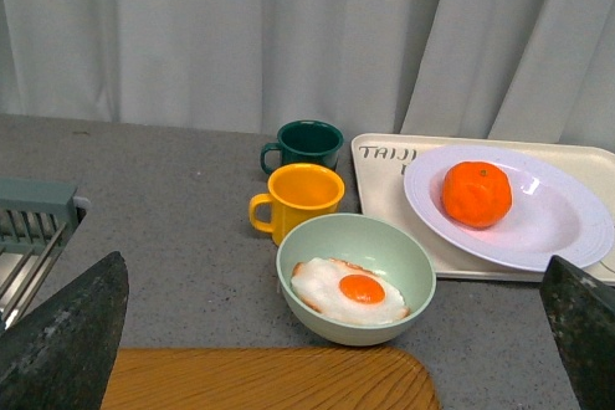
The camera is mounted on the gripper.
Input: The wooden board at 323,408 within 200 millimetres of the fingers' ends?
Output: no
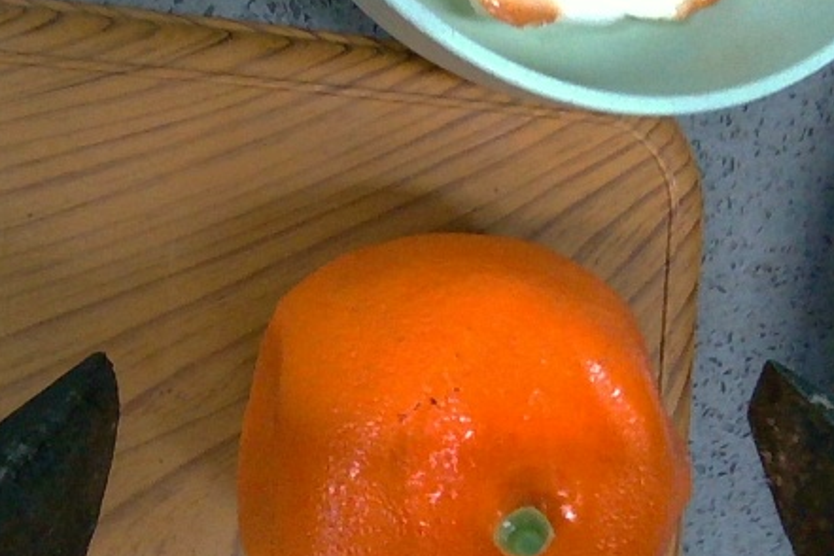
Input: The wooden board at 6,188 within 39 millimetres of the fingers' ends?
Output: no
